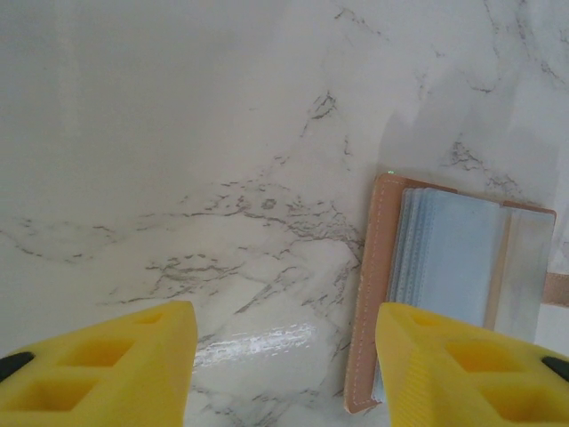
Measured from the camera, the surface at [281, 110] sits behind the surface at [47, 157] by 0.033 metres.
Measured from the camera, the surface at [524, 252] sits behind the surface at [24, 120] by 0.106 metres.
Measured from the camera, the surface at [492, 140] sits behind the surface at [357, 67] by 0.050 metres.
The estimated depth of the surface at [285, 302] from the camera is 0.137 metres.
